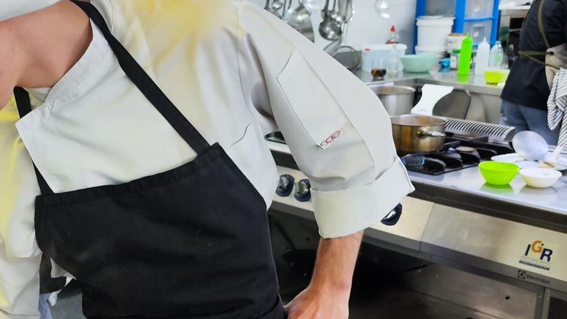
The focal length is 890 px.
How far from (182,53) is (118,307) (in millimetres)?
382

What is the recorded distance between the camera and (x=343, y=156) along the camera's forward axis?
1290 millimetres

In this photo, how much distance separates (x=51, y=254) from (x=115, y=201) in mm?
129

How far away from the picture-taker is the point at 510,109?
455cm

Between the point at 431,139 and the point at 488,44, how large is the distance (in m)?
2.82

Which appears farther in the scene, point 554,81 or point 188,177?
point 554,81

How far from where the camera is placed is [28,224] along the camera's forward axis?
1.19m

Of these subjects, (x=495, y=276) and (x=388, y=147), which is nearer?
(x=388, y=147)

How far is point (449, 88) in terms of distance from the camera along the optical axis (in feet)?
17.5

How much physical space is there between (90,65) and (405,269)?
2.65 m

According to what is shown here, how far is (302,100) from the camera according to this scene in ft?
4.10

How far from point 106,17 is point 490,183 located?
194cm

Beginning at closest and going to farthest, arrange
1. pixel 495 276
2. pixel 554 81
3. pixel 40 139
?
pixel 40 139 < pixel 495 276 < pixel 554 81

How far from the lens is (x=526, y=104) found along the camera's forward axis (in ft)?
14.6

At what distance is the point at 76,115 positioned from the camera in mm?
1170

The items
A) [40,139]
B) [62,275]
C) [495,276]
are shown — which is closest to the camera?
[40,139]

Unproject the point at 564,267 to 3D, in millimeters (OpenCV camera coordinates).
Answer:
(779, 309, 2609)

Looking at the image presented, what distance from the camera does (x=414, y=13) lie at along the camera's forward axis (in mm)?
5990

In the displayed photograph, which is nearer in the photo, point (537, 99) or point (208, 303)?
point (208, 303)

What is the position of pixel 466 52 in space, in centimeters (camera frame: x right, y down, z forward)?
(106, -62, 553)

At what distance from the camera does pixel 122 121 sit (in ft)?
3.90

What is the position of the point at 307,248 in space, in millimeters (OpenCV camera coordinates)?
(93, 358, 3594)

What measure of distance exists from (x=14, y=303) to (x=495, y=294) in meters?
2.43
